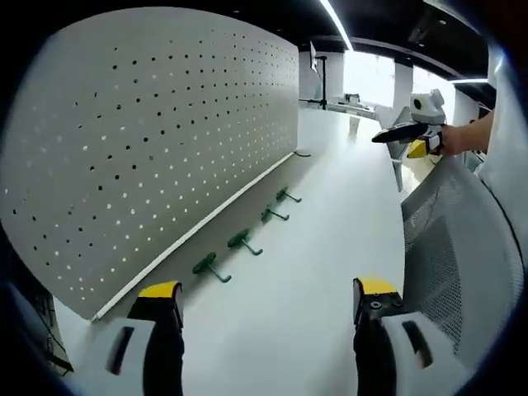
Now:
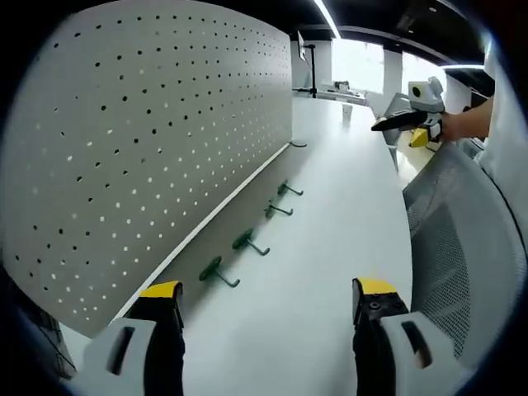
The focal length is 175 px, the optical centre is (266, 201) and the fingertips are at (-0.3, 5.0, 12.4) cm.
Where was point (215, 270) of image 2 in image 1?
[208, 265]
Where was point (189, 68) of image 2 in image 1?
[198, 76]
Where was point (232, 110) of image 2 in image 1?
[237, 118]
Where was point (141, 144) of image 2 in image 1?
[150, 143]
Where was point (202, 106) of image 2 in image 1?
[209, 112]
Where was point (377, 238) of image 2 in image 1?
[371, 246]
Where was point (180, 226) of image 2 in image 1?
[180, 222]
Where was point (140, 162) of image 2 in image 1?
[148, 159]
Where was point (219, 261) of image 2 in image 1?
[214, 257]
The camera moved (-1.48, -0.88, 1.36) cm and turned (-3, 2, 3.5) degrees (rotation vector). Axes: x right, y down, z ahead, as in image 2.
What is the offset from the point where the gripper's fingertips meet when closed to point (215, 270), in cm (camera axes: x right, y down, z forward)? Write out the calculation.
Match in image 1: (208, 265)
Lens distortion: small
Corrected for the turn = (208, 265) rotated by (3, -2, -3.5) degrees = (206, 259)
Shift in y = 259 - 270 = -11 px
Pixels from centre = 259 - 201 = 58 px
Depth = (focal length · move down - pixels from centre · move ahead) / shift = (175 · (-0.88) - 58 · 1.36) / (-11) = (-154 - 78.88) / (-11) = -232.88 / (-11) = 21.2 cm
Right of the camera ≈ -6.8 cm
Down from the camera ≈ 9.1 cm
From the fingertips = (right, down, depth) - fingertips = (-6.8, 9.1, 21.2) - (-0.3, 5.0, 12.4) = (-6.5, 4.1, 8.8) cm
Between the fingers? no
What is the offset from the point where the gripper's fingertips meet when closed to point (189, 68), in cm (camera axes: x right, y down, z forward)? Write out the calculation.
Match in image 1: (198, 76)
Lens distortion: too large to triangulate
Estimated depth ≈ 16.4 cm
Right of the camera ≈ -10.2 cm
Down from the camera ≈ -17.5 cm
From the fingertips = (right, down, depth) - fingertips = (-10.2, -17.5, 16.4) - (-0.3, 5.0, 12.4) = (-9.9, -22.5, 4.0) cm
Between the fingers? no
